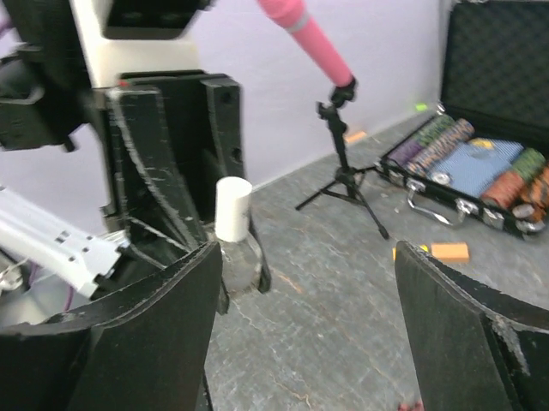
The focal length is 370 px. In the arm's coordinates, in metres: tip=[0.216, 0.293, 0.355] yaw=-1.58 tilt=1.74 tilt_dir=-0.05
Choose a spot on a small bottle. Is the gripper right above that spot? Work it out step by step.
Small bottle: pixel (234, 188)
Going straight down, the gripper lands: below the image
Error right in the image ~ -0.033 m
Error up in the image ~ 0.036 m
Image right, in the arm's axes = (cos(yaw), sin(yaw)) = (cos(-1.58), sin(-1.58)) = (-0.009, -1.000)
Image up, in the arm's axes = (-sin(yaw), cos(yaw)) = (1.000, -0.009)
Move = error right * image right + error up * image up = -0.033 * (-0.009, -1.000) + 0.036 * (1.000, -0.009) = (0.036, 0.033) m
Target = tip + move = (0.216, 0.293) + (0.036, 0.033) = (0.252, 0.326) m
Distance to move = sqrt(0.036**2 + 0.033**2) = 0.049 m
Lined up (within 0.02 m)? 0.049 >= 0.02, so no
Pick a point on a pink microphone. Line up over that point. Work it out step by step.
Pink microphone: pixel (330, 63)
Going straight down, the gripper lands: below the image
Error right in the image ~ 0.009 m
Error up in the image ~ 0.409 m
Image right, in the arm's axes = (cos(yaw), sin(yaw)) = (cos(-1.58), sin(-1.58)) = (-0.009, -1.000)
Image up, in the arm's axes = (-sin(yaw), cos(yaw)) = (1.000, -0.009)
Move = error right * image right + error up * image up = 0.009 * (-0.009, -1.000) + 0.409 * (1.000, -0.009) = (0.409, -0.013) m
Target = tip + move = (0.216, 0.293) + (0.409, -0.013) = (0.625, 0.280) m
Distance to move = sqrt(0.409**2 + (-0.013)**2) = 0.409 m
Lined up already (within 0.02 m)? 0.409 >= 0.02, so no
